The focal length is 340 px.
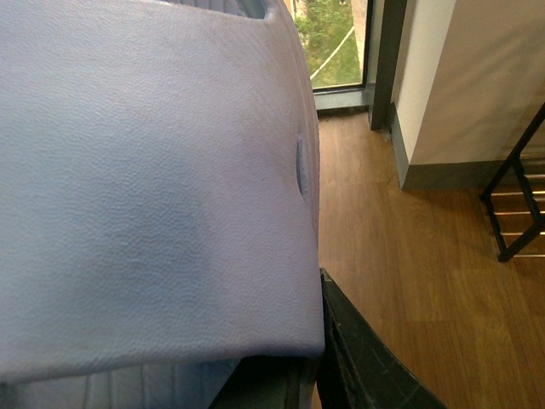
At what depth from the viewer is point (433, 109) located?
0.668 meters

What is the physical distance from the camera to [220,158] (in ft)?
0.209

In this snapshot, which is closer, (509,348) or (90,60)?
(90,60)

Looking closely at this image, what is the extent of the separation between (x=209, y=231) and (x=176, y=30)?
4.1 cm

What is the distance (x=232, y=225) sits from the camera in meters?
0.063

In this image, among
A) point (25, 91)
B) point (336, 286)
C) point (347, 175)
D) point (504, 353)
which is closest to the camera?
point (25, 91)

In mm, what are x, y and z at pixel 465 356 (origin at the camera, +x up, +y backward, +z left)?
(-280, -640, -367)

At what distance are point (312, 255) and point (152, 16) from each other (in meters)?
0.059

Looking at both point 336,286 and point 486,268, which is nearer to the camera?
point 336,286

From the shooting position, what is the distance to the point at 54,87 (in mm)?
60

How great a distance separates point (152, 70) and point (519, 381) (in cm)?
79.2

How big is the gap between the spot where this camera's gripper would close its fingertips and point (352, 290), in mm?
673

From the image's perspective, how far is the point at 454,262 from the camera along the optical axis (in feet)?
2.417

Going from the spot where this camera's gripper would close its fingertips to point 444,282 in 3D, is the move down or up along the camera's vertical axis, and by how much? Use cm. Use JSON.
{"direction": "down", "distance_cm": 13.4}

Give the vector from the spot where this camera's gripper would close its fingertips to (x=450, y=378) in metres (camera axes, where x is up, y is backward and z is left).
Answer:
(-0.293, -0.523, -0.323)

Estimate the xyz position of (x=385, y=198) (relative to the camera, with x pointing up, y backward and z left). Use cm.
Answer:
(2.8, -85.1, -28.4)

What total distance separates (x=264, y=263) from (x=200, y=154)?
24 mm

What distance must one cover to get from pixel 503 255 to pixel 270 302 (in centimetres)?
81.6

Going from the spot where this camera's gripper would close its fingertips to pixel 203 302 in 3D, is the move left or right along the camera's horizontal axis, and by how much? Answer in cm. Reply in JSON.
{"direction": "left", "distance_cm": 2.1}

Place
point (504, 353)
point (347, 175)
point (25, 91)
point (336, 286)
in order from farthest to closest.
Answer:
1. point (347, 175)
2. point (504, 353)
3. point (336, 286)
4. point (25, 91)

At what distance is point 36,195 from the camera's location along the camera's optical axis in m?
0.057

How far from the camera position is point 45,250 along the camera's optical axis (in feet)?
0.185

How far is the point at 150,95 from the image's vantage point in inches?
2.45

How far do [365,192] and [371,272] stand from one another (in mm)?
217

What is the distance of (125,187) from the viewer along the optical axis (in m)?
0.059

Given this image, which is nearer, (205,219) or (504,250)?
(205,219)

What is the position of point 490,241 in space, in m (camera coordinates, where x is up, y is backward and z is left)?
(-0.072, -0.749, -0.485)
